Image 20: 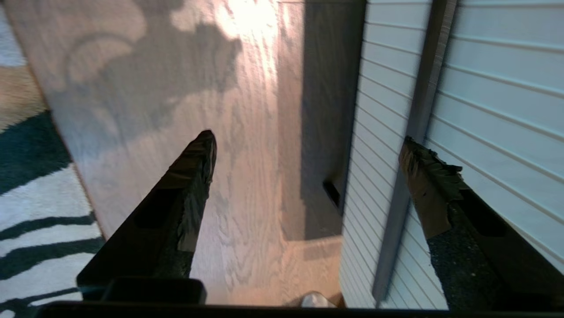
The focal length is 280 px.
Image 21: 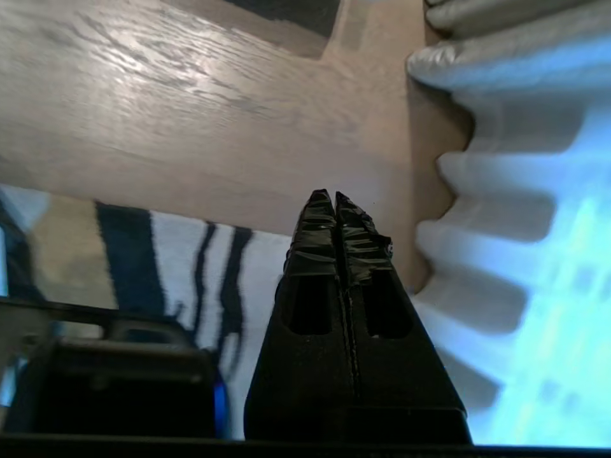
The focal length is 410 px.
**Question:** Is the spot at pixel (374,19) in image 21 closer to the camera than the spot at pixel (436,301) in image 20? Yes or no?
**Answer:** No

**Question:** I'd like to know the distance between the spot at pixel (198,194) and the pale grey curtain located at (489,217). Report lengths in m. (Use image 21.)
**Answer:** 0.592 metres

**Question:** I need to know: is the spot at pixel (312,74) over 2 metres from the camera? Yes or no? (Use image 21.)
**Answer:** No

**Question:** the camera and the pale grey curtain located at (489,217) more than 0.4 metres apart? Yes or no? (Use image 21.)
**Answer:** Yes

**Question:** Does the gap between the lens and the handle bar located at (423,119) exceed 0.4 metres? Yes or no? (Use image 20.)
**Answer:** No

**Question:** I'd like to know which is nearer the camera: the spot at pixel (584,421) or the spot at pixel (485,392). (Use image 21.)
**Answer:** The spot at pixel (584,421)

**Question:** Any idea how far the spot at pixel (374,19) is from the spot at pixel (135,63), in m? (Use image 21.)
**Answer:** 0.481 metres

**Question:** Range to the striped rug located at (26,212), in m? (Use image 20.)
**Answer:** 0.473 metres

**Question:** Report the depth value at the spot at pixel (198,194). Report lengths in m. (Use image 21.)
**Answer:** 0.741 metres

